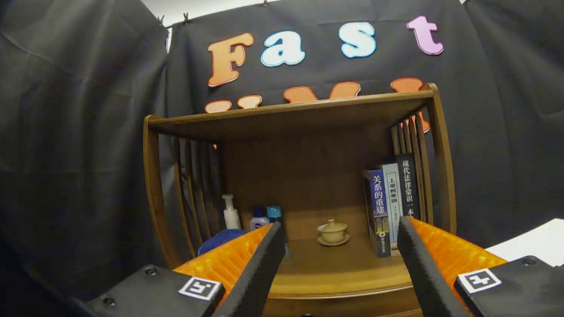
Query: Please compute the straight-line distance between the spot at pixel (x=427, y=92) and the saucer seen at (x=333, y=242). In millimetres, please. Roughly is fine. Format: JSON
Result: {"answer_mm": 567}
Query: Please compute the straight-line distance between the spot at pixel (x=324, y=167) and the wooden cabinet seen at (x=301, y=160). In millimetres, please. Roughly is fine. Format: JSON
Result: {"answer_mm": 81}
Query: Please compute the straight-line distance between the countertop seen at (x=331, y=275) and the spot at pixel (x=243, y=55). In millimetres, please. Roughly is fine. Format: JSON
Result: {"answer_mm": 1246}
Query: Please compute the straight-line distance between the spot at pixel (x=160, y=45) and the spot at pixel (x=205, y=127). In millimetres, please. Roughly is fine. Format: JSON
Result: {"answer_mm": 1212}
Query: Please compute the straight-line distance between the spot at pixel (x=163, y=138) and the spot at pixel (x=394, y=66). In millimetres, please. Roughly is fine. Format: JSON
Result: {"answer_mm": 1309}
